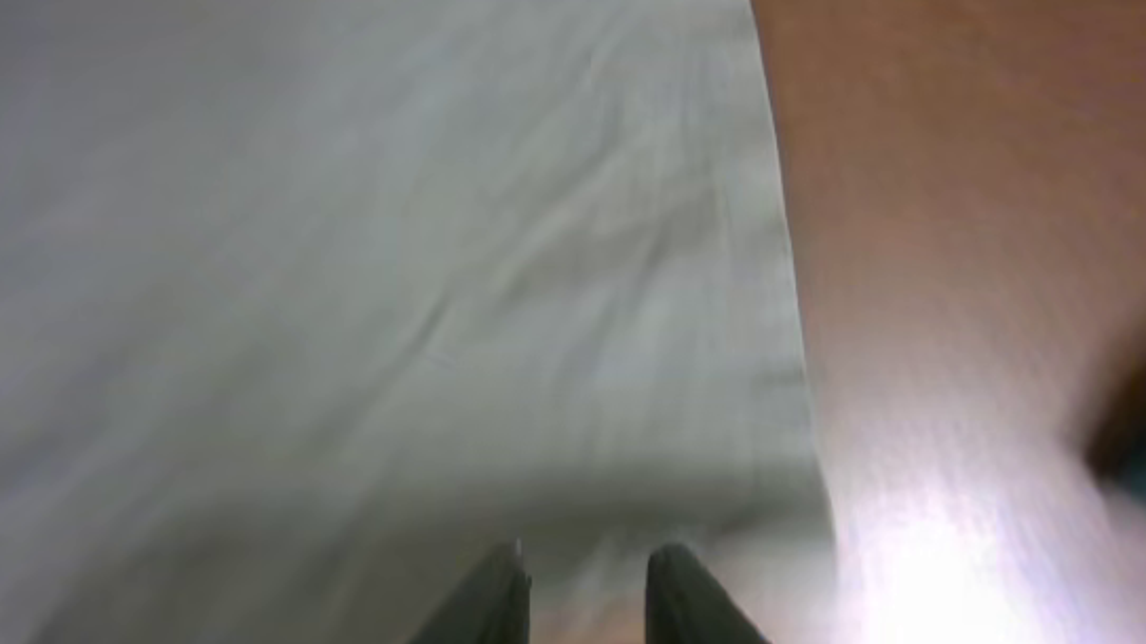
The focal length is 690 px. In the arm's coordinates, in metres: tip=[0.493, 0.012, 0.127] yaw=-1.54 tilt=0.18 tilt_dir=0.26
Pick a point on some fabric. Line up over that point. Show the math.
Fabric: at (359, 313)
Going straight down, the gripper lands at: (604, 324)
Offset right in the image ≈ -0.084 m
Offset up in the image ≈ 0.002 m
Image right, in the arm's axes = (cos(yaw), sin(yaw)) = (cos(-1.54), sin(-1.54)) = (0.031, -1.000)
Image up, in the arm's axes = (-sin(yaw), cos(yaw)) = (1.000, 0.031)
Move = offset right · image right + offset up · image up = -0.084 · (0.031, -1.000) + 0.002 · (1.000, 0.031) = (-0.001, 0.084) m
Target = tip + move = (0.493, 0.012) + (-0.001, 0.084) = (0.492, 0.096) m
Length of the move = √((-0.001)² + 0.084²) = 0.084 m
Lined up already (within 0.02 m)? 0.084 ≥ 0.02, so no
